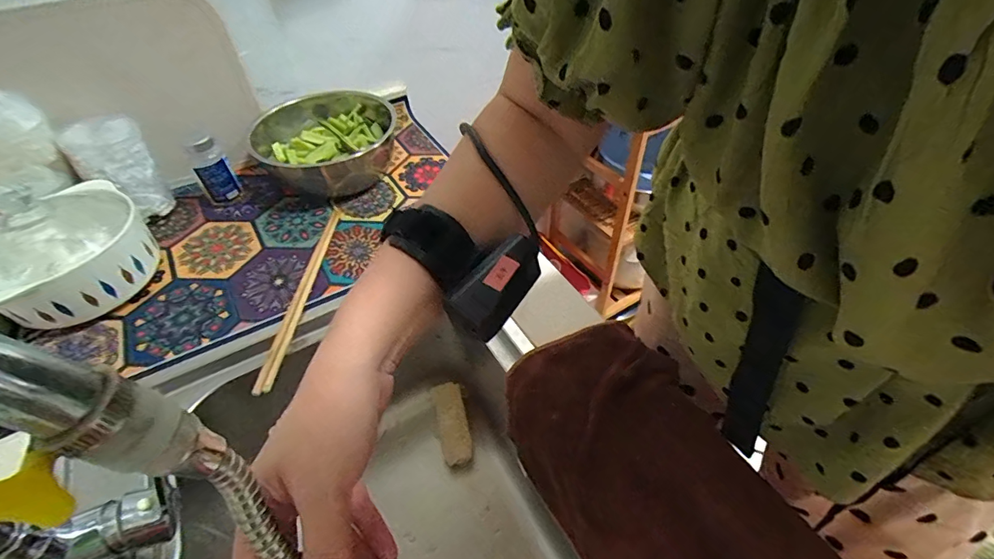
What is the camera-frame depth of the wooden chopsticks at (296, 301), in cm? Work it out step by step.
Opposite edges: (339, 209), (258, 396)
Real size across the view: about 24.8 cm
Apparent size = sqrt((339 - 258)^2 + (396 - 209)^2) = 204 px
Focal length: about 450 px
Depth = focal length * real size / apparent size = 450 * 24.8 / 204 = 54.7 cm
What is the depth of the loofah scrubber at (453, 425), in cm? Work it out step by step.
Opposite edges: (445, 383), (461, 469)
Real size across the view: about 12.2 cm
Apparent size = sqrt((461 - 445)^2 + (469 - 383)^2) = 87 px
Depth = focal length * real size / apparent size = 450 * 12.2 / 87 = 63.1 cm
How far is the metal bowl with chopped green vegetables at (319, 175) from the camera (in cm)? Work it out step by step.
Opposite edges: (248, 144), (394, 144)
Real size across the view: about 22.8 cm
Apparent size = 394 - 248 = 146 px
Depth = focal length * real size / apparent size = 450 * 22.8 / 146 = 70.3 cm
